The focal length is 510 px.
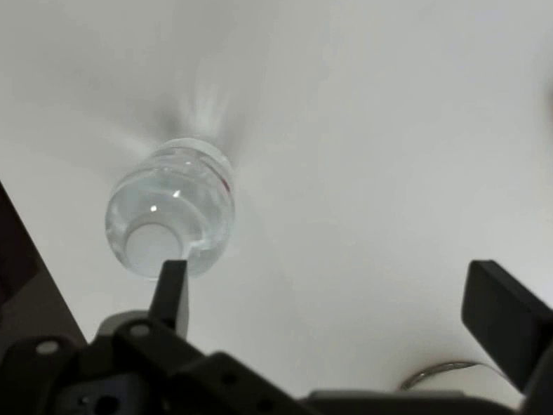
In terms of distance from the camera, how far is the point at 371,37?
38.6cm

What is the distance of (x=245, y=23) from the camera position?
375 millimetres

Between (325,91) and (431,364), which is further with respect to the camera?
(431,364)

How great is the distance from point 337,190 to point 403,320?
0.423 ft

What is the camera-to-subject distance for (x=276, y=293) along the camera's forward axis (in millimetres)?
431

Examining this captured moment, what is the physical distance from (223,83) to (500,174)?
22.6cm

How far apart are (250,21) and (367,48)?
0.289ft

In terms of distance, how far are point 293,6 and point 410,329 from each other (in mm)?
279

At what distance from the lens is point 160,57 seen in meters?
0.375

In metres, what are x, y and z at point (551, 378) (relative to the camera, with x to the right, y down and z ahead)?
(0.048, 0.030, 0.095)

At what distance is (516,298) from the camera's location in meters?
0.137

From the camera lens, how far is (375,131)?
1.324ft

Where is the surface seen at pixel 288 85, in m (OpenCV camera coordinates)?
(0.009, -0.091, 0.389)

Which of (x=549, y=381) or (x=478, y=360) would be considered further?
(x=478, y=360)

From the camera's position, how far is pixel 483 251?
43.5 centimetres

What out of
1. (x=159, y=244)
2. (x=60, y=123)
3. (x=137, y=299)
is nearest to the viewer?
(x=159, y=244)

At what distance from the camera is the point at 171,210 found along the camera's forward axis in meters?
0.216
